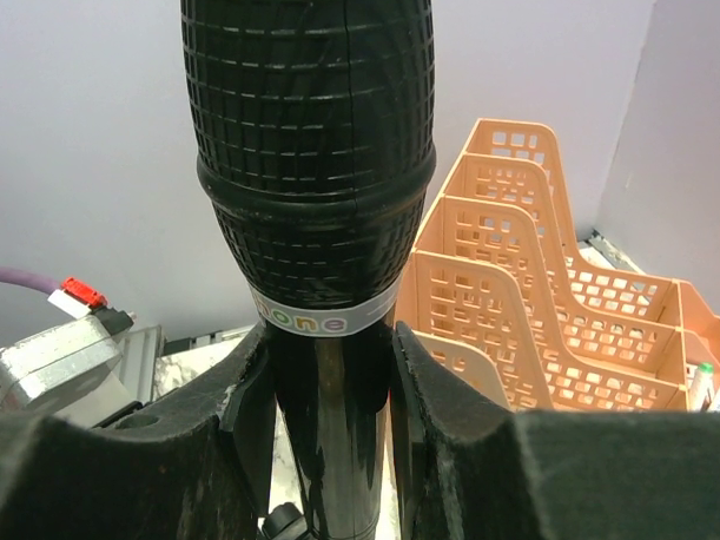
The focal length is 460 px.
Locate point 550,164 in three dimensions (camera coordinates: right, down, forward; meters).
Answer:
(0.217, -0.120, 0.523)

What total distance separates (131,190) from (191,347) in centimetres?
25.9

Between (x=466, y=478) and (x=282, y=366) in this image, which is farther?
(x=282, y=366)

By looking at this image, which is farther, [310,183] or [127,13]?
[127,13]

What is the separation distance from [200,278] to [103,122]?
24.8 cm

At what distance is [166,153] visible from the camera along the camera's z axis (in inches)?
21.39

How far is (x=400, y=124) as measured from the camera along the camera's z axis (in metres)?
0.073

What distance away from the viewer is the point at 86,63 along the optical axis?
0.462 metres

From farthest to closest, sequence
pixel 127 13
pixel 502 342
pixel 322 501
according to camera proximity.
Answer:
pixel 127 13, pixel 502 342, pixel 322 501

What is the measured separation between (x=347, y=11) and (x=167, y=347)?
28.75 inches

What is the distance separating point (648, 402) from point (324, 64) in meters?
0.546

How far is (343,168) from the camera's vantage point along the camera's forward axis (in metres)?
0.073

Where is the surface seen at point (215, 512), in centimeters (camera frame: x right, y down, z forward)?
(-2.2, 3.8, 7.1)

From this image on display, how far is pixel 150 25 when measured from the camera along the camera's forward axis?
1.490 ft

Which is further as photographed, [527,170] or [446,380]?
[527,170]

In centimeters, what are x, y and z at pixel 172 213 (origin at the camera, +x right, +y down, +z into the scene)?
(-24.2, -7.2, 59.5)

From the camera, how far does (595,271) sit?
0.595 metres

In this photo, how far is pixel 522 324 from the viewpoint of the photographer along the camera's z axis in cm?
37.1

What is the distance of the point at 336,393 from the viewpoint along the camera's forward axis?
0.109 metres

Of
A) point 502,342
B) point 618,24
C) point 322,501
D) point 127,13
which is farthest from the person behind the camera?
point 618,24

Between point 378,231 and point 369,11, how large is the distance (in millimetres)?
35

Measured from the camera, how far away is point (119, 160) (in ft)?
1.756

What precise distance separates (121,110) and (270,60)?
523mm
